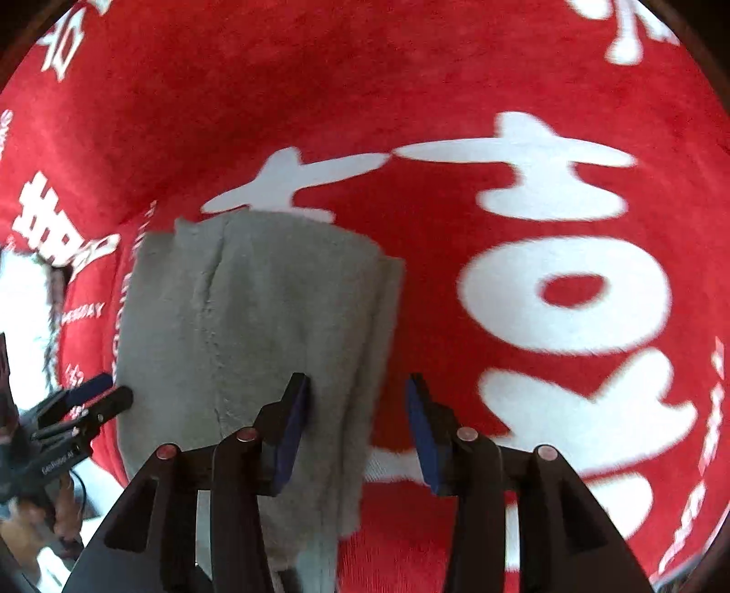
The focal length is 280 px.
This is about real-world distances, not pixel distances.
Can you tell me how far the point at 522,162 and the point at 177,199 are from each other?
0.338m

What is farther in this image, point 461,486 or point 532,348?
point 532,348

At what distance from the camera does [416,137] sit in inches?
6.25

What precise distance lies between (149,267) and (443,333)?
0.236 m

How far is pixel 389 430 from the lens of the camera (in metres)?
0.125

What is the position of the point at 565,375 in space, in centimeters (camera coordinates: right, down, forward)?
(9.6, 3.2, 10.2)

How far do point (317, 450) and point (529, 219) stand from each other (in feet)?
0.505

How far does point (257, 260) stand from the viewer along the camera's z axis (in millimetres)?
149

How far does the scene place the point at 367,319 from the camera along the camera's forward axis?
0.126m

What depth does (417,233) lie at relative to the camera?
0.143 metres

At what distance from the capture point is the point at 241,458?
64 mm

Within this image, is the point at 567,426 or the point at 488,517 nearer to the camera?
the point at 488,517

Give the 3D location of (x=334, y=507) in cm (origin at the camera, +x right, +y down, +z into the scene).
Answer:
(-1.3, 9.8, 11.1)

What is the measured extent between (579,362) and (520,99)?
0.594 ft

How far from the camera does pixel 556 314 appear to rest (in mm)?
110

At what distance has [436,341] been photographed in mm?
128

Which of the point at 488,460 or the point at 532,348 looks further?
the point at 532,348

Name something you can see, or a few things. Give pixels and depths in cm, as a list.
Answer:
- red cloth (502,283): 12.3 cm
